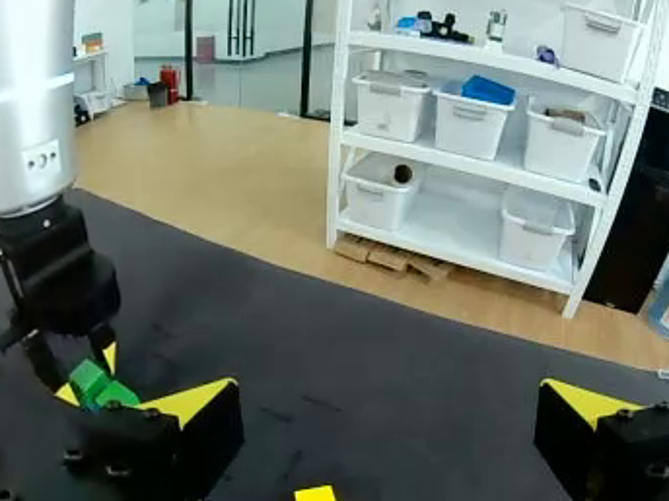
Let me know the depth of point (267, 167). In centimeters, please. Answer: 272.5 cm.
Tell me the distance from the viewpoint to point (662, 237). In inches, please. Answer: 52.1 in.
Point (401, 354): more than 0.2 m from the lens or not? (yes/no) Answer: Yes.
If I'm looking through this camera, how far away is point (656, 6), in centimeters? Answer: 84.1 cm.
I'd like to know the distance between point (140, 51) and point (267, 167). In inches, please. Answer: 115.0 in.
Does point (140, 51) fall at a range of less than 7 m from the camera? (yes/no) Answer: Yes.
